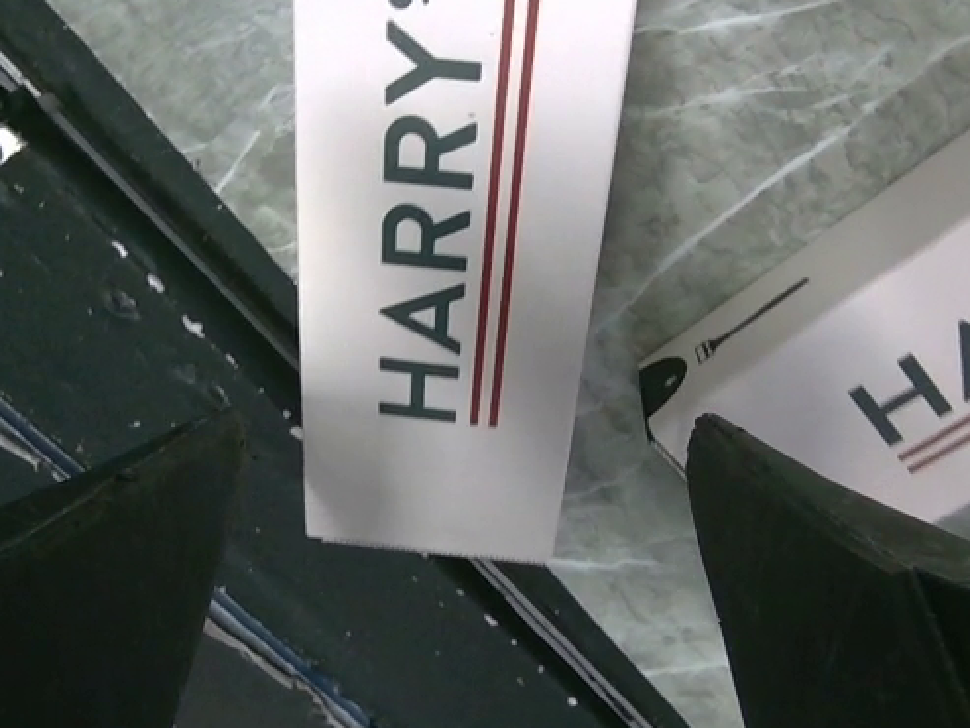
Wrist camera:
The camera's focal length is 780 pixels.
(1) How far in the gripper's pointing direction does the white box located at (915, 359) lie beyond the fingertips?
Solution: 0.3in
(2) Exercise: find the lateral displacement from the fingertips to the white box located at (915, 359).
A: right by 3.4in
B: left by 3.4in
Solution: A
